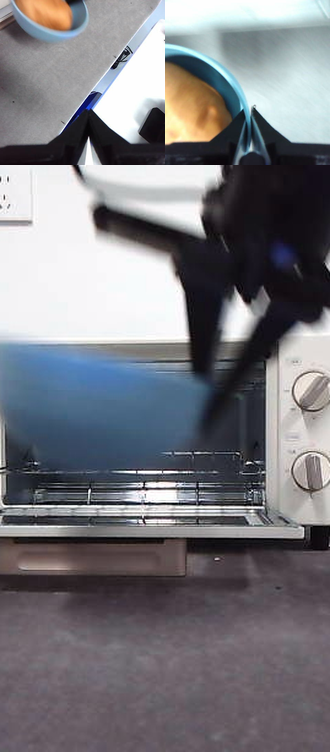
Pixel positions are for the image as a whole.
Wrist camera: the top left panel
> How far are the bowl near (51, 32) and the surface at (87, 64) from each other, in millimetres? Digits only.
160
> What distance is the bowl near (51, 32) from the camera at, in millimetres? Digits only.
247
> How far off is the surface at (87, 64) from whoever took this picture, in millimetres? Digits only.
391
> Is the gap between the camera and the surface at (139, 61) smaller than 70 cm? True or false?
true
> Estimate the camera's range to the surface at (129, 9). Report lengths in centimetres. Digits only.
48.4
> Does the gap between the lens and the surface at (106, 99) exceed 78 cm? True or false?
false
